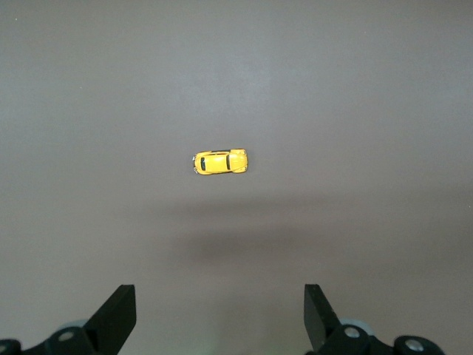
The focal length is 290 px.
How much distance separates the camera from the yellow beetle car @ (232, 160)? Round it. -> approximately 0.57 metres
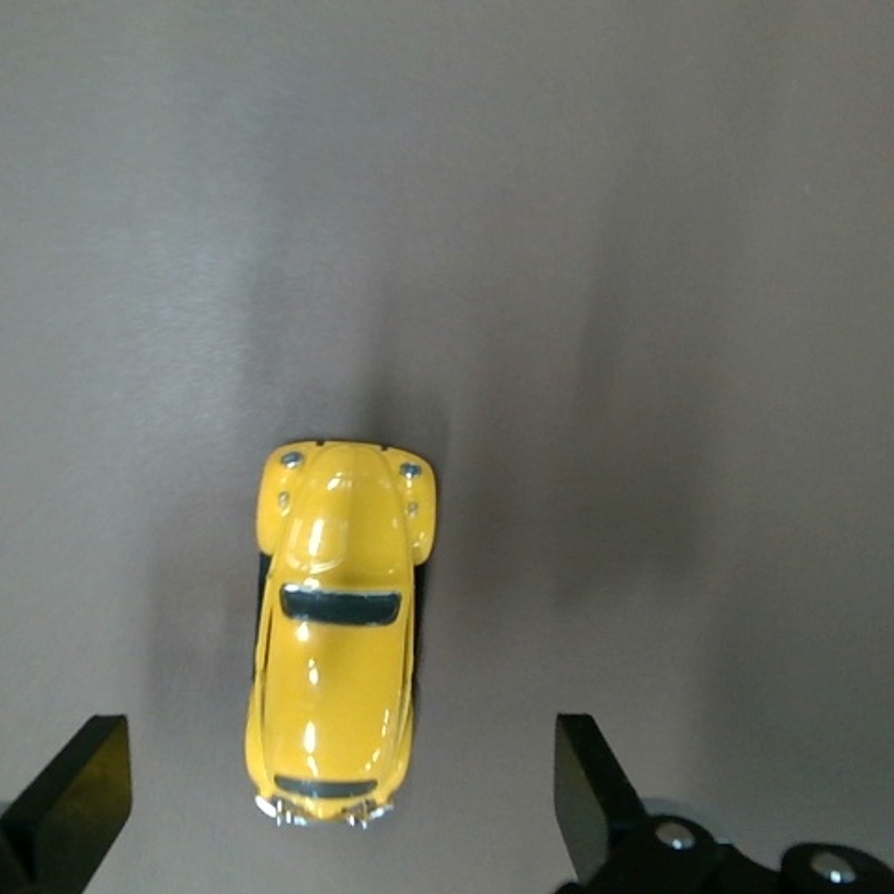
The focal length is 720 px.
How much distance separates the camera from the yellow beetle car @ (349, 507)? Round it. -> approximately 0.18 metres
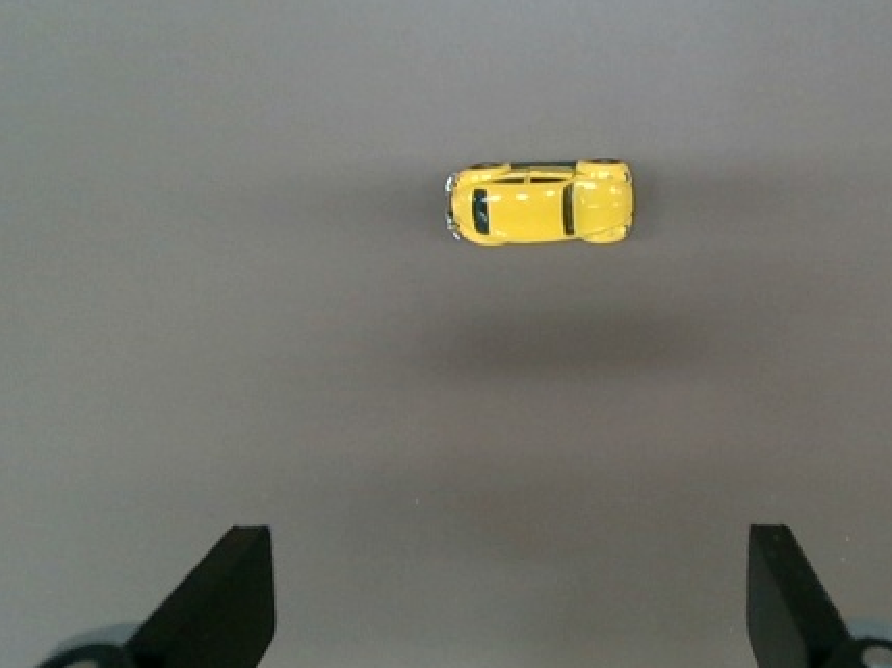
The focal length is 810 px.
How much distance separates the camera from the yellow beetle car @ (500, 202)? Round it. -> approximately 0.45 metres
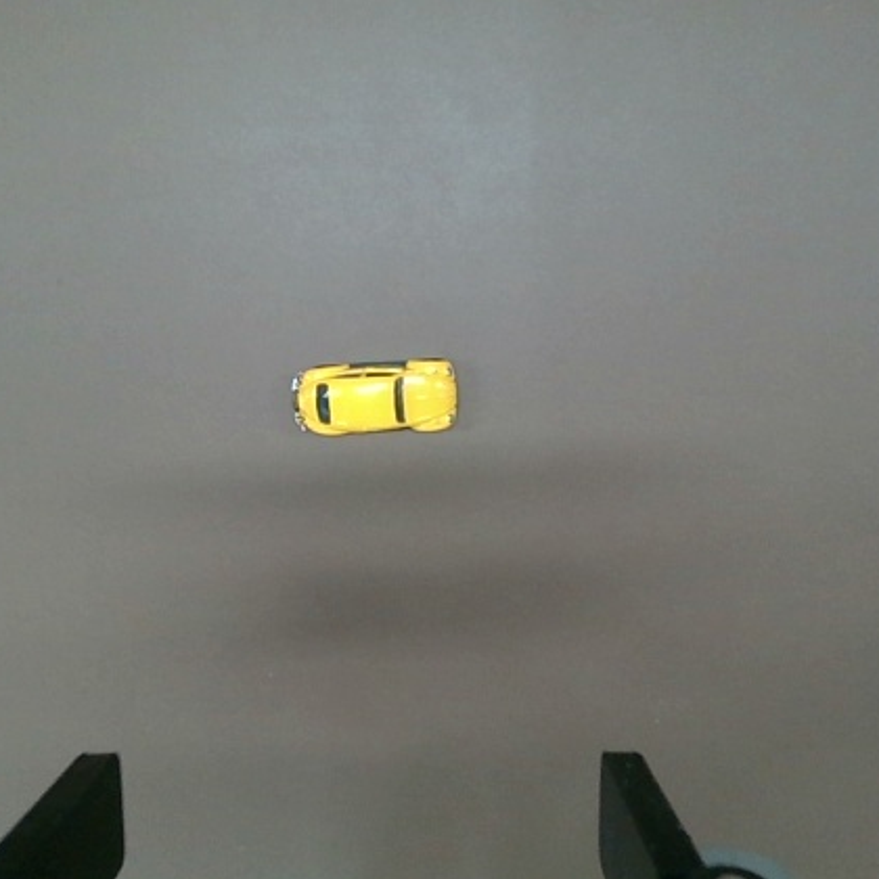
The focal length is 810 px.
How much distance separates the camera from the yellow beetle car @ (340, 398)? Round it. -> approximately 0.53 metres
